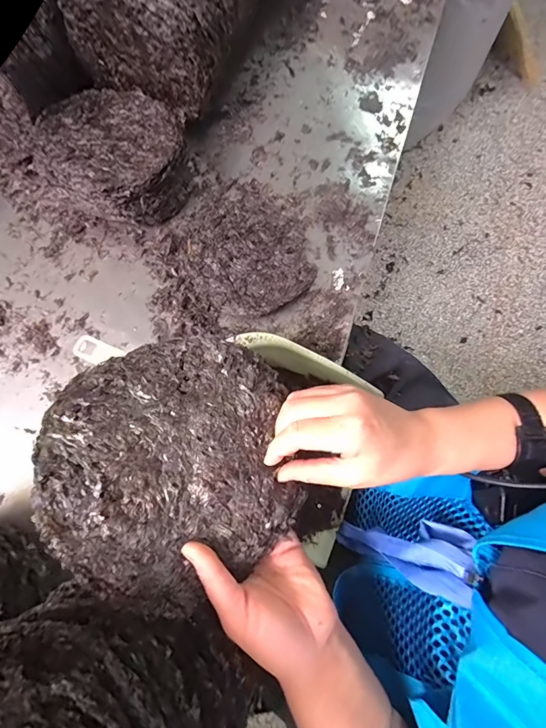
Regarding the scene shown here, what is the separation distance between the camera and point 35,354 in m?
0.512

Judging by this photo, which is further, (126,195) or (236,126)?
(236,126)

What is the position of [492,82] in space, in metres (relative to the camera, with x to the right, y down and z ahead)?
(0.902, -1.159, 1.526)

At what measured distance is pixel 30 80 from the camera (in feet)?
1.680

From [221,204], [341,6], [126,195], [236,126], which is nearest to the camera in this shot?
[126,195]

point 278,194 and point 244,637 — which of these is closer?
point 244,637

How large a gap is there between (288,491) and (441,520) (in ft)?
0.541

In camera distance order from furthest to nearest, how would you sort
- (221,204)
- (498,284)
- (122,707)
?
(498,284), (221,204), (122,707)

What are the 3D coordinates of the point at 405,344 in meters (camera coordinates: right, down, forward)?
(0.442, -0.065, 1.233)

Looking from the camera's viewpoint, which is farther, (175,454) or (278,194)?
(278,194)

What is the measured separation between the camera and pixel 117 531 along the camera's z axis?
0.267m

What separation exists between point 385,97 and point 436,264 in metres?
0.782

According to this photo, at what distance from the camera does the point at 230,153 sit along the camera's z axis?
0.627 meters

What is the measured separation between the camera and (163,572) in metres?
0.266

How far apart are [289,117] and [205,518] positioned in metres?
0.667

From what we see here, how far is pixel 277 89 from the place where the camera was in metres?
0.666

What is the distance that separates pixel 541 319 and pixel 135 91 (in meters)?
1.345

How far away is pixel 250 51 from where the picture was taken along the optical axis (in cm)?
67.4

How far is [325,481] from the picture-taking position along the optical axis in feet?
0.977

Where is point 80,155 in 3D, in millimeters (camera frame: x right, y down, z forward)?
(-269, -290, 517)

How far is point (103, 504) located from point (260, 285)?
0.362 m

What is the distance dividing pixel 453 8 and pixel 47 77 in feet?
3.435

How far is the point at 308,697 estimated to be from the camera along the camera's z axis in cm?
25.3
